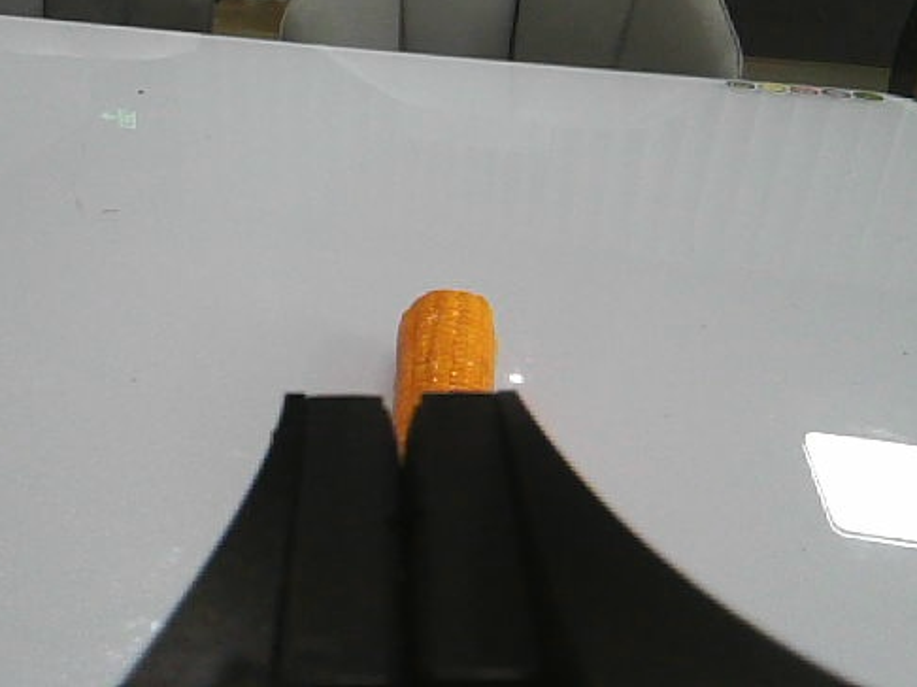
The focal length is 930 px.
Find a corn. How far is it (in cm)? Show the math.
Location: (444, 336)
Opposite edges: (397, 370), (493, 370)
Size in the image = 493 - 397 = 96 px
Actual size: about 3.9 cm
Depth = focal length * actual size / size in the image = 930 * 3.9 / 96 = 37.8 cm
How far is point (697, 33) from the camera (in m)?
0.93
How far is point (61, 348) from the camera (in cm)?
44.0
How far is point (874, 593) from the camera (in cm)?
33.4
